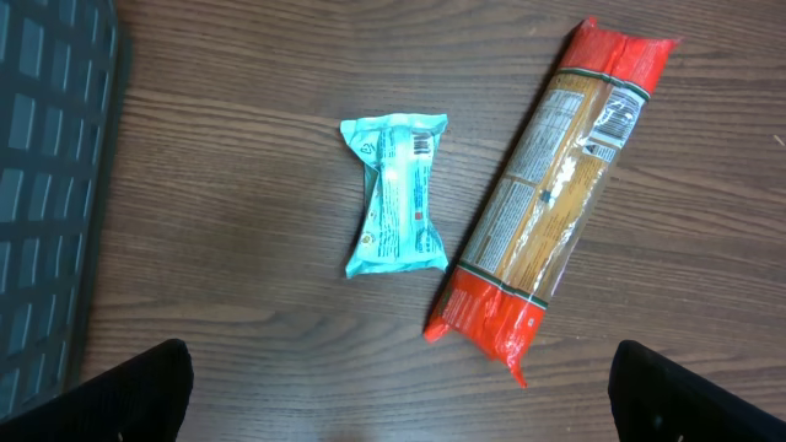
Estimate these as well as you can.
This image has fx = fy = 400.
Query: Question for the scene: gripper goes 57cm ahead in its facing direction — is the teal packet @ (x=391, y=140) still beyond it? Yes or no?
Result: No.
